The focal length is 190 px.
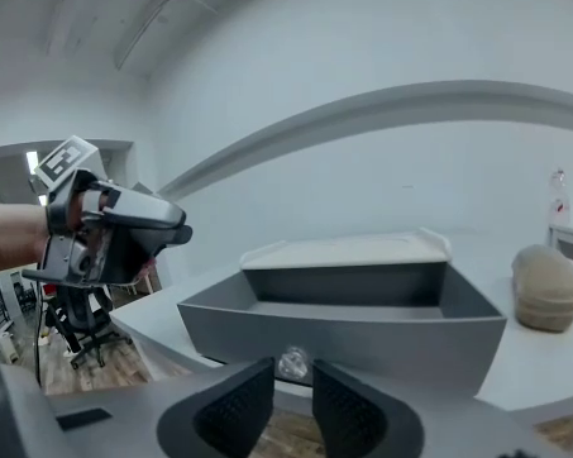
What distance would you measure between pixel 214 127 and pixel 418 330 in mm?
1659

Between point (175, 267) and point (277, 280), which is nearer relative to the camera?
point (277, 280)

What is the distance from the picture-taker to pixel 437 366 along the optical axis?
8.1cm

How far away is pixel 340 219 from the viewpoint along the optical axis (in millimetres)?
1130

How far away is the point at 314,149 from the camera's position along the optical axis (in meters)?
1.163

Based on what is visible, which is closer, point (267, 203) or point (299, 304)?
point (299, 304)

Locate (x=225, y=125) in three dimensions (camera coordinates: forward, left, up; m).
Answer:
(1.313, 0.433, 0.754)

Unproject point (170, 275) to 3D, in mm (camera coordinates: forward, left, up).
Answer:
(1990, 1364, -497)

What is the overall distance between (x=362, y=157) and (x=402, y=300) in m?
1.029

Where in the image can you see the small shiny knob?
[292, 366]

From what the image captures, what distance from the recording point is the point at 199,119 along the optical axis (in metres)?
1.454

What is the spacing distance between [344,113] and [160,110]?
1.957 meters

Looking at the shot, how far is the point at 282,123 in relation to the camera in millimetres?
1116

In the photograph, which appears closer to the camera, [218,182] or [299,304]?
[299,304]

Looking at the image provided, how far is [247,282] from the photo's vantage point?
24.6 cm

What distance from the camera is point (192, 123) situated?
4.925ft

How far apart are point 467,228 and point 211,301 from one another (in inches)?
46.88

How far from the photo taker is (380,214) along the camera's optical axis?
1016 millimetres
